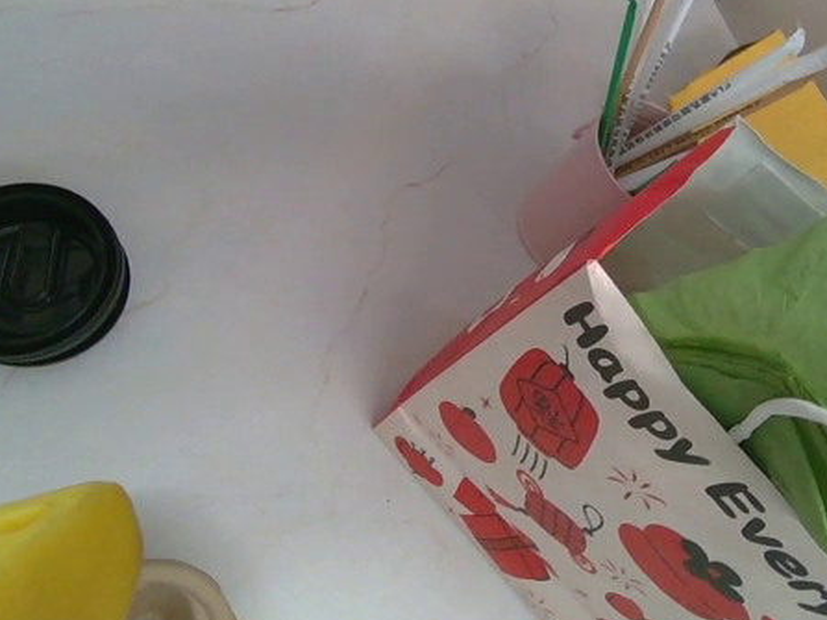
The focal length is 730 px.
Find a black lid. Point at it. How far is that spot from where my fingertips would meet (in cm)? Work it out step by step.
Where the fingertips would meet: pixel (499, 517), depth ≈ 9.4 cm
Black lid: pixel (19, 280), depth ≈ 36.7 cm
Ahead = object depth − fingertip depth = 36.7 − 9.4 = 27.3 cm
Right of the fingertips ≈ -24.0 cm
Down from the fingertips ≈ -1.8 cm
Distance = √(ahead² + right² + down²) = √(27.3² + (-24.0)² + (-1.8)²) = 36.4 cm
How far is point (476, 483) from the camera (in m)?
0.385
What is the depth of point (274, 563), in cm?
38.9
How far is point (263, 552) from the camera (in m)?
0.390
